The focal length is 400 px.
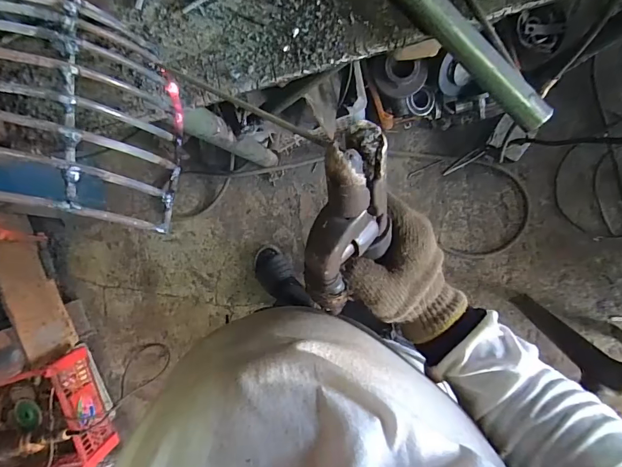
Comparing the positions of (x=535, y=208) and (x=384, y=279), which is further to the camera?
(x=535, y=208)

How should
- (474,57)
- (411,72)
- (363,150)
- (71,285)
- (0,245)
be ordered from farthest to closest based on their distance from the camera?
1. (71,285)
2. (0,245)
3. (411,72)
4. (474,57)
5. (363,150)

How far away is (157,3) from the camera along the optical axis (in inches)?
13.13

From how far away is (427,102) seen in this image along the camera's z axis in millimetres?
1076

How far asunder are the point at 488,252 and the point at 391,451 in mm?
1054

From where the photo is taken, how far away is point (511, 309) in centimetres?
119.1

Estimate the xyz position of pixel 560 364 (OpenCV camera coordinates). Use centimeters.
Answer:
(72.8, 38.4, 117.3)

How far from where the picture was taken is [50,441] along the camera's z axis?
1.097m

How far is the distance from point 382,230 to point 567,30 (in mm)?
1012

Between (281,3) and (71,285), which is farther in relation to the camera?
(71,285)

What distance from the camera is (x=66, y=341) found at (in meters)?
1.209

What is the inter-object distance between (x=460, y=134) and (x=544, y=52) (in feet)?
0.911

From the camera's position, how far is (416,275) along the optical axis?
0.322 m

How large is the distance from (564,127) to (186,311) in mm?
1233

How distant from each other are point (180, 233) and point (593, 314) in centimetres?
126.6

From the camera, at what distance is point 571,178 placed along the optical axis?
3.651 ft

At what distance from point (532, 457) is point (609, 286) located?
108.6 centimetres

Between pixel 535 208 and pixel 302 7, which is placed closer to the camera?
pixel 302 7

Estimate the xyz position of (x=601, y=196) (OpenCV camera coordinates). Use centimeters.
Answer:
(81.3, -10.4, 112.1)

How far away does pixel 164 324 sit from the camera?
51.85 inches

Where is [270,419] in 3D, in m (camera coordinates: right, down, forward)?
(-0.025, 0.114, 0.247)

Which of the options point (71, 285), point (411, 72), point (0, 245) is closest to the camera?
point (411, 72)

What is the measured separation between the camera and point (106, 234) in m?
1.307
